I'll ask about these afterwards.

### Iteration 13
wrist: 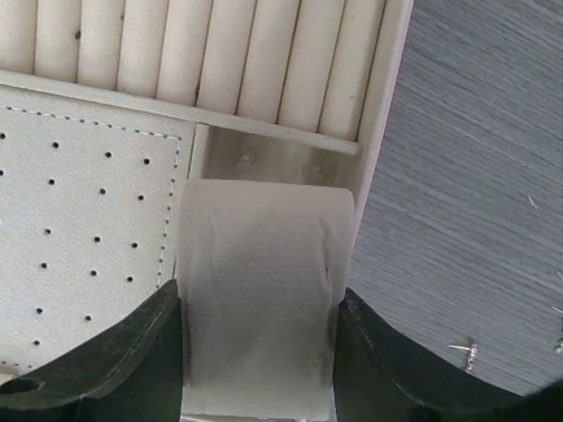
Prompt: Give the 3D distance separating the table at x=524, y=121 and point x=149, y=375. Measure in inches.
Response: About 8.5 in


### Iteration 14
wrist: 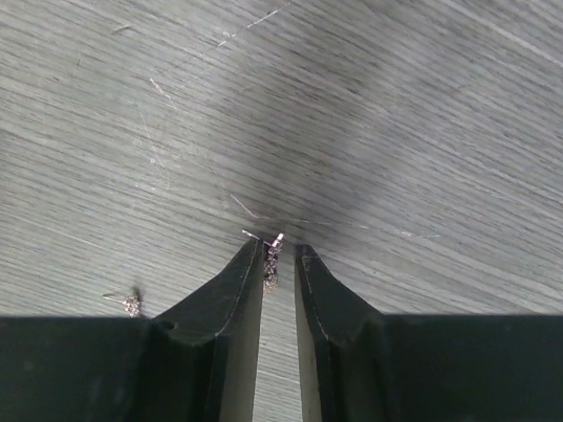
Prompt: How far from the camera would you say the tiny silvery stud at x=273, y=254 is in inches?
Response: About 6.0 in

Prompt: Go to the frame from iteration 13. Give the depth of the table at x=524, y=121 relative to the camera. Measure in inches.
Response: About 9.5 in

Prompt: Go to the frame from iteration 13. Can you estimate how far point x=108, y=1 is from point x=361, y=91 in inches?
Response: About 3.3 in


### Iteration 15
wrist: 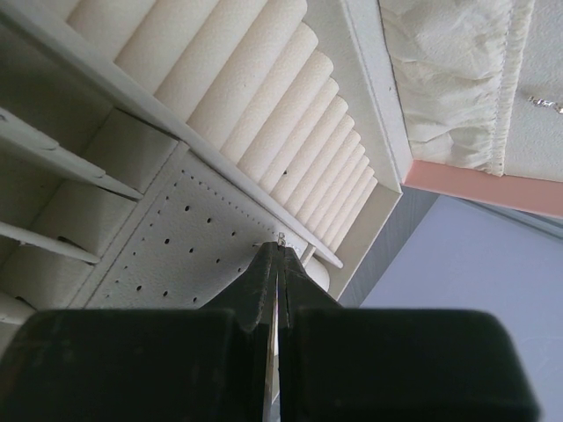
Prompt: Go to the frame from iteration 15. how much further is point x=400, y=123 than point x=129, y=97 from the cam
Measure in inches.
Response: About 4.3 in


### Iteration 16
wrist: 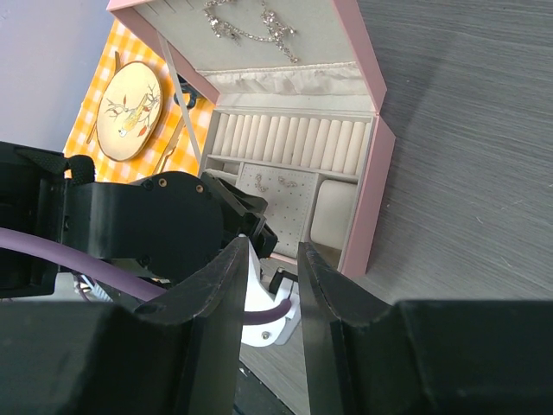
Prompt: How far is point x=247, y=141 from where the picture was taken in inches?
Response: About 17.2 in


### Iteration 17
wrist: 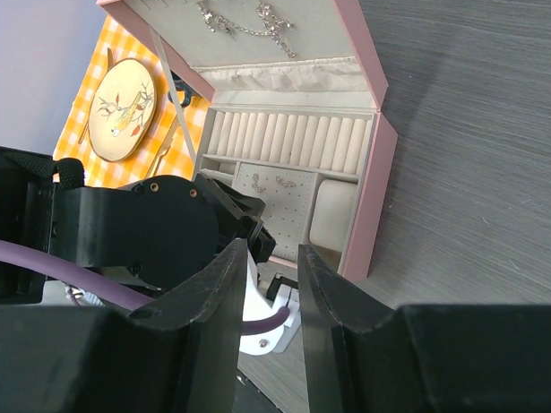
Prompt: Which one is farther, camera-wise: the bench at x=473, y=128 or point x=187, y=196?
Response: The bench at x=473, y=128

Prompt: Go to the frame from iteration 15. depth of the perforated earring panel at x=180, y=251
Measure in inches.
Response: About 4.4 in

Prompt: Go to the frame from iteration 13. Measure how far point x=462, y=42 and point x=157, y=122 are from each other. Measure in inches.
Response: About 5.8 in

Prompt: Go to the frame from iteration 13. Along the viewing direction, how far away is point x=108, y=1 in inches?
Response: About 6.1 in

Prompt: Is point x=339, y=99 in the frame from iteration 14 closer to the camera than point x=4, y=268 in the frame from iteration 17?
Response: Yes

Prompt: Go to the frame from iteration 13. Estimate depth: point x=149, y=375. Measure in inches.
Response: About 3.7 in

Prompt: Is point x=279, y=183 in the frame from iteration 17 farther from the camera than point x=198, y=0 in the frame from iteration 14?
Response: Yes

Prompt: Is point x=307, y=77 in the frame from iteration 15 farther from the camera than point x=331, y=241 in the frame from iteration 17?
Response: No

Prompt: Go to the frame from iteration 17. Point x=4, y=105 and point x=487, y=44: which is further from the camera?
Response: Point x=4, y=105

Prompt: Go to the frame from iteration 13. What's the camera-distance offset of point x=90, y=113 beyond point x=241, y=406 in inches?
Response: About 1.0 in

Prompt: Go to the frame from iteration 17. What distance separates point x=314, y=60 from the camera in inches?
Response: About 12.8 in

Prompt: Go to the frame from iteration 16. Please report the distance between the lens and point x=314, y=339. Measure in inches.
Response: About 3.1 in

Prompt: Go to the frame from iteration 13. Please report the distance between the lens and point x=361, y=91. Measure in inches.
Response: About 6.5 in

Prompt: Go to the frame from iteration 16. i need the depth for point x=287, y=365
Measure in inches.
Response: About 17.5 in

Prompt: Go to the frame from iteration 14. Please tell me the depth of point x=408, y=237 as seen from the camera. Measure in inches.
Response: About 5.9 in

